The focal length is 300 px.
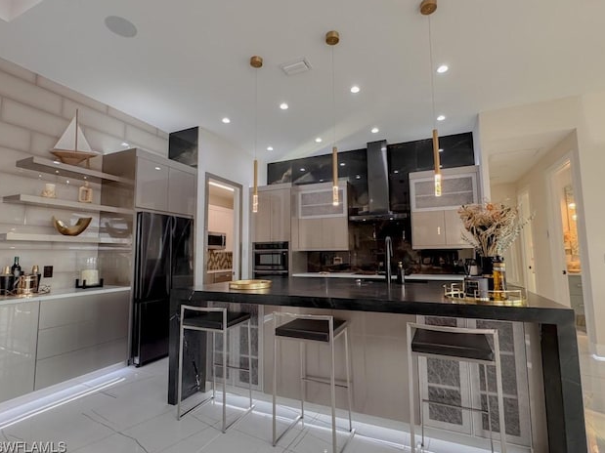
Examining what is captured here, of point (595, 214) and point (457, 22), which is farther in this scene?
point (595, 214)

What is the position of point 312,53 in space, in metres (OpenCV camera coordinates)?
(0.09, -1.62, 2.79)

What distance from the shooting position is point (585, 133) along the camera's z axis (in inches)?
140

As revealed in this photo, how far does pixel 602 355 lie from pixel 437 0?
13.6 ft

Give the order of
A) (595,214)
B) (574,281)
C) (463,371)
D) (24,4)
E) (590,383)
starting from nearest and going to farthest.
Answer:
(463,371) → (24,4) → (590,383) → (595,214) → (574,281)

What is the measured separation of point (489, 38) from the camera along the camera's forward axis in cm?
257

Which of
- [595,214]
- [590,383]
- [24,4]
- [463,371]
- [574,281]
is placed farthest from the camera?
[574,281]

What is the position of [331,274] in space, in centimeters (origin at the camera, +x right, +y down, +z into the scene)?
(48, 78, 483)

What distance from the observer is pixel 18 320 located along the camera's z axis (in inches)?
98.0

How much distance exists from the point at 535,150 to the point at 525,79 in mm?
1644

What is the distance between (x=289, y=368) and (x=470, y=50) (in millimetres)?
3216

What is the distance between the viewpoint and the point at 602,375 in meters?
2.97

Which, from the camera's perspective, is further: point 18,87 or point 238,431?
point 18,87

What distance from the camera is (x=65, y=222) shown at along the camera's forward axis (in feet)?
10.7

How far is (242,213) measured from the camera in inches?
208

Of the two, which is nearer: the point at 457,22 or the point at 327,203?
the point at 457,22

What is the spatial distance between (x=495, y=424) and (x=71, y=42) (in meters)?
4.35

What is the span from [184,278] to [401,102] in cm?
358

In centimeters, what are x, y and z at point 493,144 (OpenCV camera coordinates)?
(257, -112, 401)

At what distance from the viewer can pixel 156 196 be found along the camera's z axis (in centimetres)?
368

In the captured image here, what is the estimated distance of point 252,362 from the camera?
2.48 meters

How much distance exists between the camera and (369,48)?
107 inches

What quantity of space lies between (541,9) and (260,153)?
4178 mm
